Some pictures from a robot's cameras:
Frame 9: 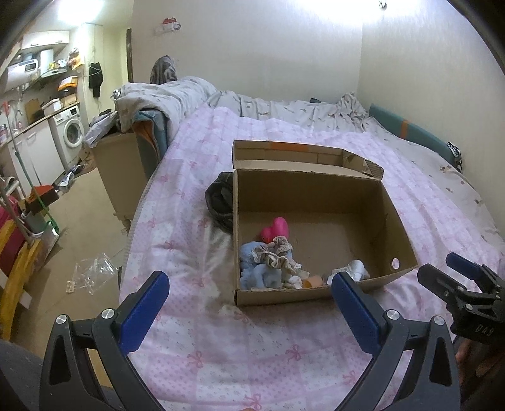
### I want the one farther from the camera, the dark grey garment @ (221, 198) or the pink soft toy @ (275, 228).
The dark grey garment.

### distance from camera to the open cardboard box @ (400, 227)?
0.258 metres.

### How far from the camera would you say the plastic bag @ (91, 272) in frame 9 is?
0.755 metres.

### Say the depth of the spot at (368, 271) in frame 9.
0.304 metres.

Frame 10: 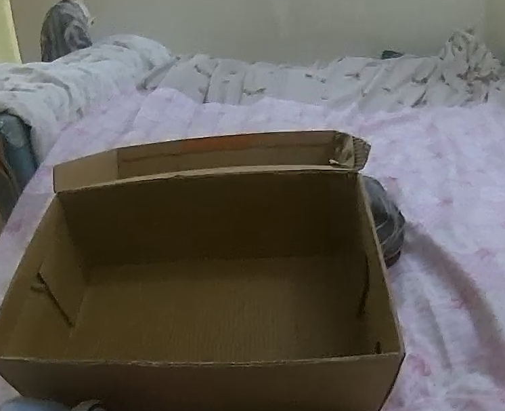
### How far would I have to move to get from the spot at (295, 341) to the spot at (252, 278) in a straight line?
0.085 metres.

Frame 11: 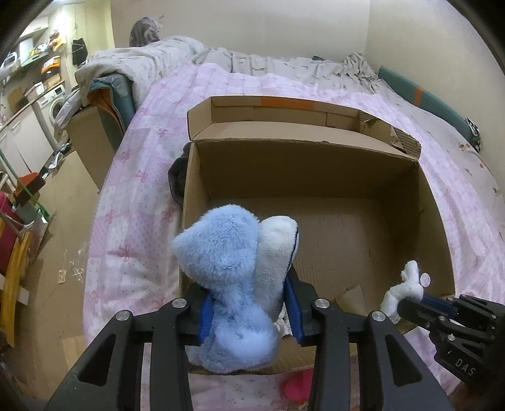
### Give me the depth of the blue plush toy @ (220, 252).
0.086 metres.

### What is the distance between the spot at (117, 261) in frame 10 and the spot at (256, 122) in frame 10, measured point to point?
0.542 metres.

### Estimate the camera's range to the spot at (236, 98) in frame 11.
0.287 metres.

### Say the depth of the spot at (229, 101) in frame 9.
0.924 metres.

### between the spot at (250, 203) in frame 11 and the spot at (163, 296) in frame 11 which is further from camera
The spot at (250, 203) in frame 11.

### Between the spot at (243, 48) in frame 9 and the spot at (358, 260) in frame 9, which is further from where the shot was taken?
The spot at (243, 48) in frame 9.

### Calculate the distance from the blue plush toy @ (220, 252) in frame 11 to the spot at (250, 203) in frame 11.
0.169 metres.

